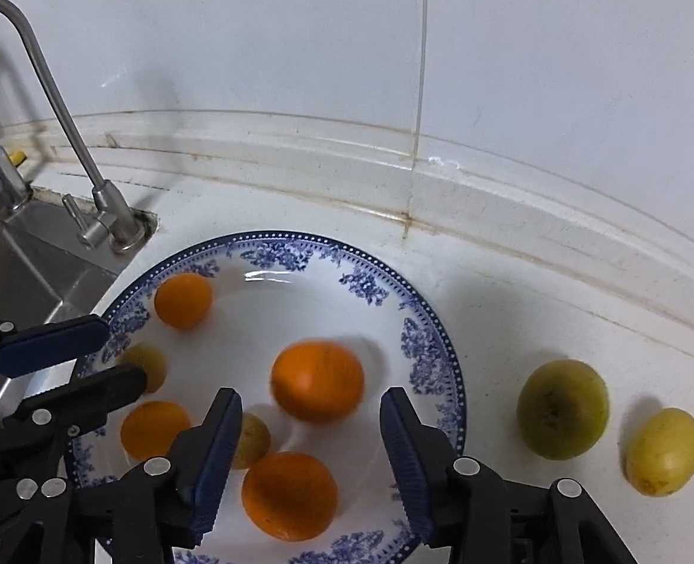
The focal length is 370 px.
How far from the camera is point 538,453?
5.60 inches

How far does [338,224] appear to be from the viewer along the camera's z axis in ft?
0.84

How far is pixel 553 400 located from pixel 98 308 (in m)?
0.28

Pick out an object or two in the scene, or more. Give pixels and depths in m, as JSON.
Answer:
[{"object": "tabletop", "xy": [512, 311], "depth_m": 0.210}, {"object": "plate", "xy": [430, 347], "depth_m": 0.182}]

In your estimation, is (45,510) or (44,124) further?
(44,124)

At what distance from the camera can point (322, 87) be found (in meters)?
0.21

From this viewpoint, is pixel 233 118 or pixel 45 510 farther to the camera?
pixel 233 118

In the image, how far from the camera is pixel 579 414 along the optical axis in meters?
0.13

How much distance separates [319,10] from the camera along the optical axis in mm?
170

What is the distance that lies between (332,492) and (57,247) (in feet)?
1.13

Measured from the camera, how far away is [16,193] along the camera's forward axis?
0.32 metres

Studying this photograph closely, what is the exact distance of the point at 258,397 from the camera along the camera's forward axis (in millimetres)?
174

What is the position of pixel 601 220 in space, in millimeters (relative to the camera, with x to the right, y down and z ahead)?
(169, -42, 196)

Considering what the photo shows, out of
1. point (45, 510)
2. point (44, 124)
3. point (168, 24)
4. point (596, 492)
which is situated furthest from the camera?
point (44, 124)

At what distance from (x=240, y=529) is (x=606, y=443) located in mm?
198

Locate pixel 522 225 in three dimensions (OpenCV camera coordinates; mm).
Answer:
(116, -38, 219)

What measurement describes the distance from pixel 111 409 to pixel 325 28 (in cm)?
22.3

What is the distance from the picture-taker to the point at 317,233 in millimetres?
250
